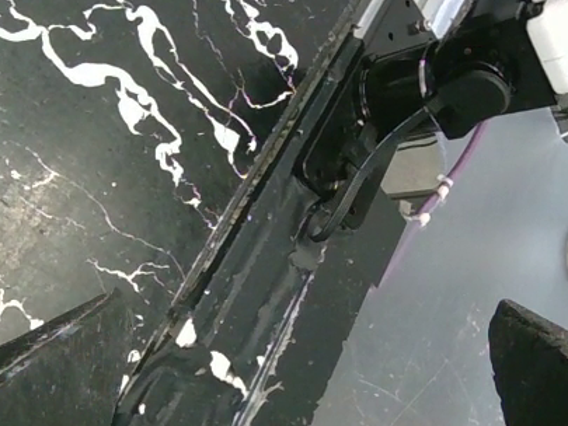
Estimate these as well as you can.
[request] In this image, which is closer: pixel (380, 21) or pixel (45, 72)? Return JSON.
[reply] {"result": "pixel (45, 72)"}
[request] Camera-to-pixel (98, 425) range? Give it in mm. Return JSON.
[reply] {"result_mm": 131}
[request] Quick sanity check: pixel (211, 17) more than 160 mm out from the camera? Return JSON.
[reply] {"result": true}
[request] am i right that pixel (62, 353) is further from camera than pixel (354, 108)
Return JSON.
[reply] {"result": false}
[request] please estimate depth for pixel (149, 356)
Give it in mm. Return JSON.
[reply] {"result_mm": 320}
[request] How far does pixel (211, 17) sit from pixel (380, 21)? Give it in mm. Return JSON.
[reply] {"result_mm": 161}
